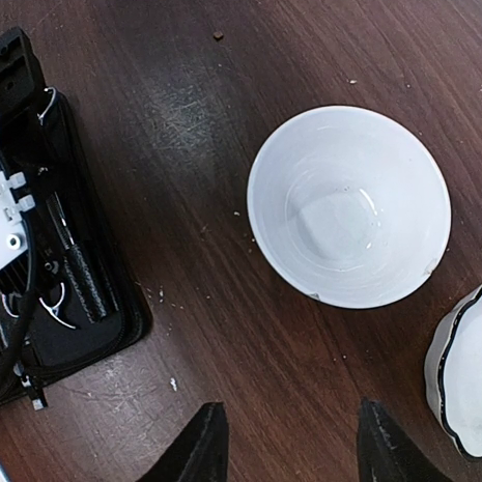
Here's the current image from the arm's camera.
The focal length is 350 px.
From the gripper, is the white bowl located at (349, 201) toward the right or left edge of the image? Right
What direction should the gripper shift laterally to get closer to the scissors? Left
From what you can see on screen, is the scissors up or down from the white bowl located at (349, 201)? Down
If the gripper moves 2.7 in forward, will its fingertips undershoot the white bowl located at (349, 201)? Yep
